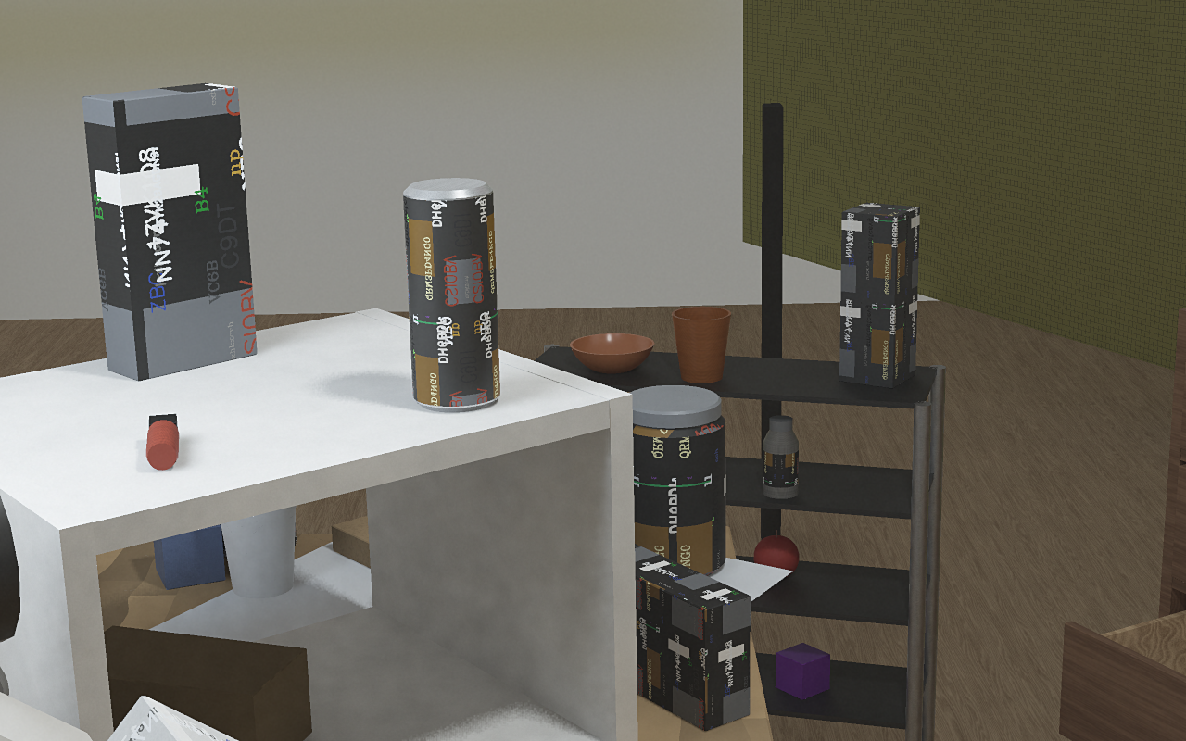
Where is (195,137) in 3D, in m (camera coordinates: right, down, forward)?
(-0.255, -0.149, 1.171)

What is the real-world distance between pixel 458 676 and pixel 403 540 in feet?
0.397

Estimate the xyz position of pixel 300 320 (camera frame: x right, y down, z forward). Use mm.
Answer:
(-929, -160, 5806)

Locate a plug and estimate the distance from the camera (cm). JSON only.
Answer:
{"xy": [162, 441], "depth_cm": 99.3}

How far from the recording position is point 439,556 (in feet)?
4.302

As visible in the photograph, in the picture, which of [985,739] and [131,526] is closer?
[131,526]

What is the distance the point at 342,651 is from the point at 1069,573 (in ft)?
8.399

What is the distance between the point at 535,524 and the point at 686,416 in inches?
10.99

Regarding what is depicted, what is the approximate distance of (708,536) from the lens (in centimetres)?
148.2

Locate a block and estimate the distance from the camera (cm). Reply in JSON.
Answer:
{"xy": [191, 558], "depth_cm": 149.6}

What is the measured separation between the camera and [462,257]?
1.065 metres

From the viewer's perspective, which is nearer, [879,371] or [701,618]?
[701,618]

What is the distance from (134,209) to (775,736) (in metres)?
2.036

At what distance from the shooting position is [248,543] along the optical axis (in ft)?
4.778

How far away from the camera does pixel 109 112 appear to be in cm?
113.2

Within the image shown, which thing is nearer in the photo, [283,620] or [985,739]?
[283,620]

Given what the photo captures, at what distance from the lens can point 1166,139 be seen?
4.927 metres

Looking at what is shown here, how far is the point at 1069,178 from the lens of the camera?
17.300 feet

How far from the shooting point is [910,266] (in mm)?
2302
